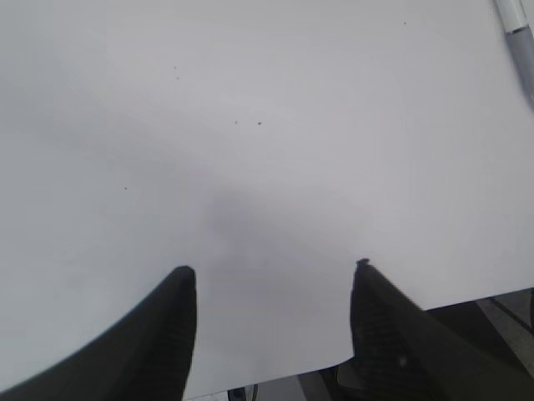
Question: Would lining up on the pen @ column 518, row 41 mean heading right? Write 1 for yes and 0 for no.
Answer: 1

Question: How far ahead of the fingertips, in the direction they point, is the pen @ column 518, row 41 (cm)?
Answer: 13.6 centimetres

Question: In the gripper's own frame, where vertically is the pen @ column 518, row 41 compared with the gripper's line of pointing (cm)?
Answer: up by 6.6 centimetres

